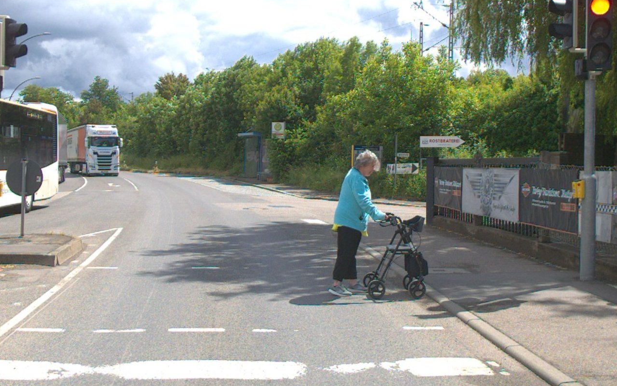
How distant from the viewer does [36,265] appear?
10.3 metres

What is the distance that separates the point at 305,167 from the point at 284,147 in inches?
85.1

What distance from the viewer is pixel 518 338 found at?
255 inches

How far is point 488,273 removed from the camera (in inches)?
395

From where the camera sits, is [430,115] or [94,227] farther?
[430,115]

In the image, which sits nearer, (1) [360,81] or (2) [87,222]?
(2) [87,222]

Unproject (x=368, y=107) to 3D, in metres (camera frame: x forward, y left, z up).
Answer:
(36.44, -2.81, 3.79)

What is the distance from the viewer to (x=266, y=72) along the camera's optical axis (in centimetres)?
5078

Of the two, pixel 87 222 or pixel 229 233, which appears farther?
pixel 87 222

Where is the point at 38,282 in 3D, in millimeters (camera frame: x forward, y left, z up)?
(9304, 3243, -1029)

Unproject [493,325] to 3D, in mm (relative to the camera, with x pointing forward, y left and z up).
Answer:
(7124, -1642, -1117)

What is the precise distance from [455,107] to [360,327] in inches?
1281

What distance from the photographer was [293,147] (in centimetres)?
4510

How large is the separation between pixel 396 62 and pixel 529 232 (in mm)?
22426

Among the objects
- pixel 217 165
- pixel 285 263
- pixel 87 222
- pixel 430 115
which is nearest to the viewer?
pixel 285 263

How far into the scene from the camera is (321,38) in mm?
51323

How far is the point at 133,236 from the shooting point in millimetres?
14903

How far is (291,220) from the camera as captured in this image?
63.1 ft

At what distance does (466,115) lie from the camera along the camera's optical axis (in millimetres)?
38534

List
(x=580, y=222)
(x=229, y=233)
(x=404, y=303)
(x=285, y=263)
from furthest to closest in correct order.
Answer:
(x=229, y=233) > (x=285, y=263) > (x=580, y=222) > (x=404, y=303)

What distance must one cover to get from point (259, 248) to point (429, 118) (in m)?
24.3

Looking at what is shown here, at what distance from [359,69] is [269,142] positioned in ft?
26.8

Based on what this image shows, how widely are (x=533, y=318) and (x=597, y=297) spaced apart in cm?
131
